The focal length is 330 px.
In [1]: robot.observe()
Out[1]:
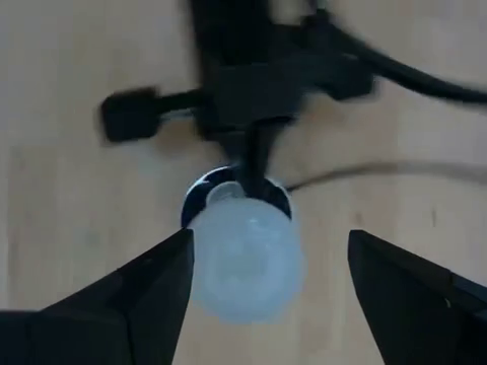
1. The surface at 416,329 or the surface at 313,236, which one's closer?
the surface at 416,329
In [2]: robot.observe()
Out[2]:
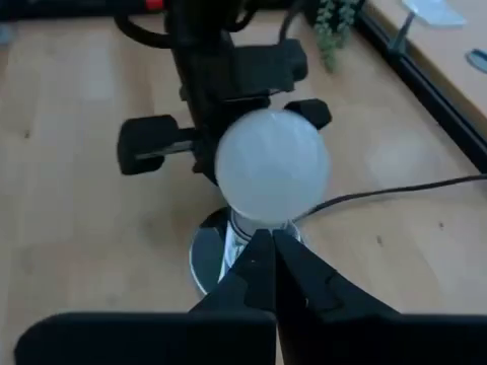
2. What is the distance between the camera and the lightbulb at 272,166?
158 millimeters
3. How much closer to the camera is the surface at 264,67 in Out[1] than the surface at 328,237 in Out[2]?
144 millimeters
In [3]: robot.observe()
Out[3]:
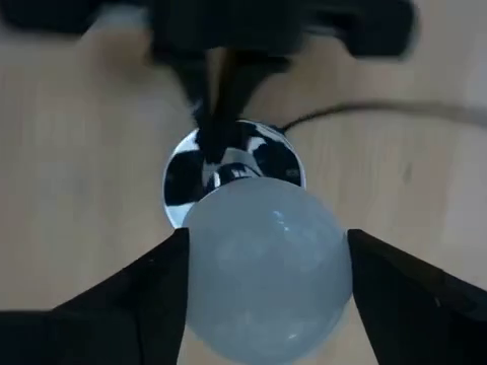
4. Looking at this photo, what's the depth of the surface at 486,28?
239 millimeters
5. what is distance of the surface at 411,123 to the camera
245 millimeters
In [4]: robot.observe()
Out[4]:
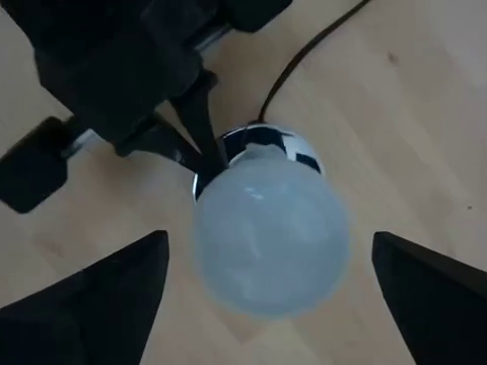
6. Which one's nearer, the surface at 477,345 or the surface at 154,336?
the surface at 477,345
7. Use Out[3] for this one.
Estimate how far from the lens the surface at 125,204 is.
233 millimeters
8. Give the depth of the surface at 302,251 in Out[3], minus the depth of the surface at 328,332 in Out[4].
-172 millimeters
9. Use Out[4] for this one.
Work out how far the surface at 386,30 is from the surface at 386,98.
49 millimeters
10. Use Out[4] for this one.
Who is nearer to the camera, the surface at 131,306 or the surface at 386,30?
the surface at 131,306
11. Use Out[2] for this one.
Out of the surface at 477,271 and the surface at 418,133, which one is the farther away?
the surface at 418,133
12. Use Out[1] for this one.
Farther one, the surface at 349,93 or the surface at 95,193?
the surface at 95,193
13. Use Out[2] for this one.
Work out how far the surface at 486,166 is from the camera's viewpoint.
370 millimeters
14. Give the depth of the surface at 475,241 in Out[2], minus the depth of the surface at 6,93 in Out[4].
64 millimeters
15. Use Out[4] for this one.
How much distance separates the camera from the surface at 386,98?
250 millimeters
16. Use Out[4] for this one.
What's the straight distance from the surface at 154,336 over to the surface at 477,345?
258 millimeters
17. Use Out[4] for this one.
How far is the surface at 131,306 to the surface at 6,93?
260 millimeters
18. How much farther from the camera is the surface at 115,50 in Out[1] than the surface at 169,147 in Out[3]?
60 millimeters
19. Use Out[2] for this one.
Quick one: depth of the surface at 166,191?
317 millimeters
